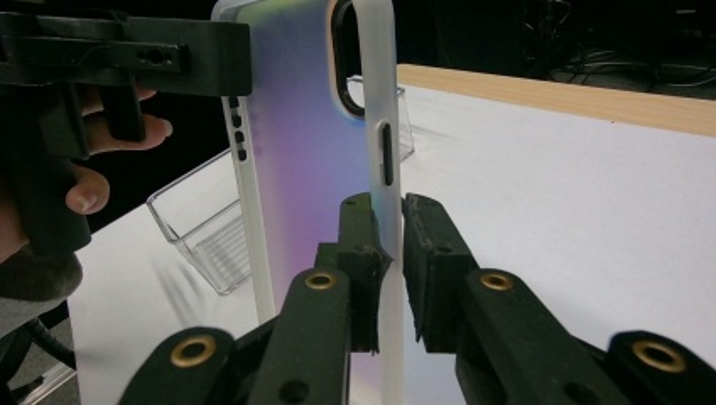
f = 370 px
Question: Is it the phone case at pixel x=313, y=144 or the surface at x=382, y=78 that's farther from the camera?
Answer: The phone case at pixel x=313, y=144.

Question: Is it the surface at x=267, y=149 or the surface at x=505, y=31 that's farther from the camera?
Answer: The surface at x=505, y=31.

Question: Is it the surface at x=429, y=48 or the surface at x=216, y=311 that's farther from the camera?
Answer: The surface at x=429, y=48.

Question: Is it the surface at x=659, y=120 or the surface at x=181, y=29 that's farther from the camera?
Answer: The surface at x=659, y=120.

